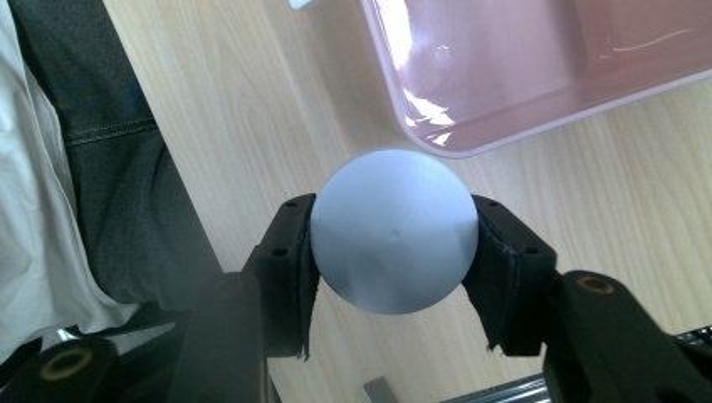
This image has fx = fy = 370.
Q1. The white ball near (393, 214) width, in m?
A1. 0.040 meters.

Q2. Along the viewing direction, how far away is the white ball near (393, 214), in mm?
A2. 86 millimeters.

